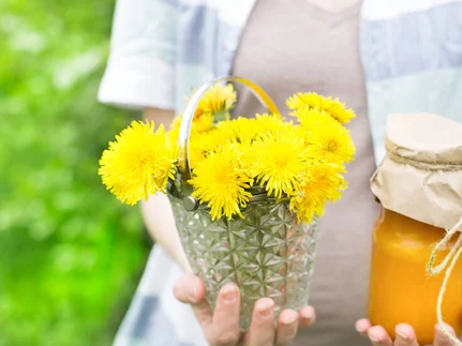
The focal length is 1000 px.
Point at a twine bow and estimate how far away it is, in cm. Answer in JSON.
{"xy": [461, 223], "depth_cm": 67.2}
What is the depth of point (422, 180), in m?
0.673
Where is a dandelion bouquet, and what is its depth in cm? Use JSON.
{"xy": [241, 187], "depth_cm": 64.7}
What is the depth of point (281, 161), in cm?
63.8
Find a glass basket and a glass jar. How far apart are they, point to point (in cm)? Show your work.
Glass basket: pixel (244, 238), depth ≈ 68.4 cm
Glass jar: pixel (414, 279), depth ≈ 70.4 cm
Difference across the image ≈ 12.2 cm
Depth difference = 70.4 − 68.4 = 2.0 cm
Total distance = √(difference across the image² + depth difference²) = √(12.2² + 2.0²) = 12.4 cm
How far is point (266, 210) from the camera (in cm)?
67.2
